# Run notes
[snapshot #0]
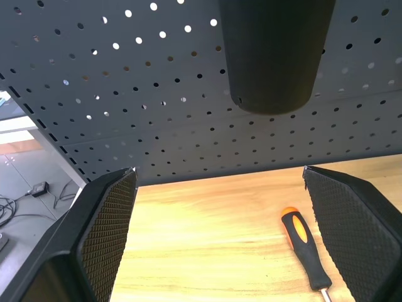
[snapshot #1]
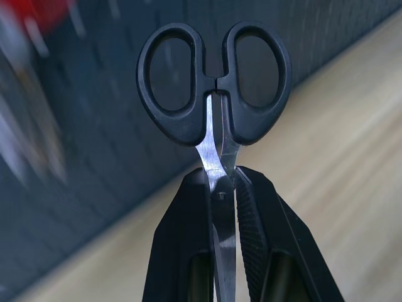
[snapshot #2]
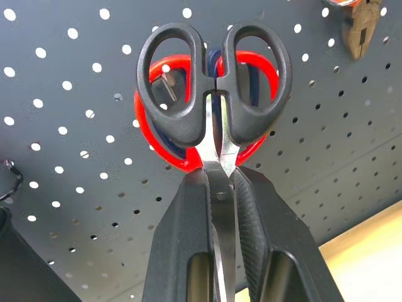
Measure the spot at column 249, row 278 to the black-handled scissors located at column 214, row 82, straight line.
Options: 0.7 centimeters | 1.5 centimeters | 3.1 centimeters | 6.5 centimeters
6.5 centimeters
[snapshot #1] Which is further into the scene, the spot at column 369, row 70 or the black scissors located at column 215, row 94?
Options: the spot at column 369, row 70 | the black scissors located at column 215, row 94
the spot at column 369, row 70
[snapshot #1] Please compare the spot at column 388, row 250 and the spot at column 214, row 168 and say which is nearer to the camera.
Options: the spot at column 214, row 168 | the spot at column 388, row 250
the spot at column 214, row 168
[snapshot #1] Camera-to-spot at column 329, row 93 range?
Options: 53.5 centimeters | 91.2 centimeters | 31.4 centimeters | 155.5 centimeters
31.4 centimeters
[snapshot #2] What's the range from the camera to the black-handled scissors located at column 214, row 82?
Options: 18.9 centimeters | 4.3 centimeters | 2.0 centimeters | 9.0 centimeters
9.0 centimeters
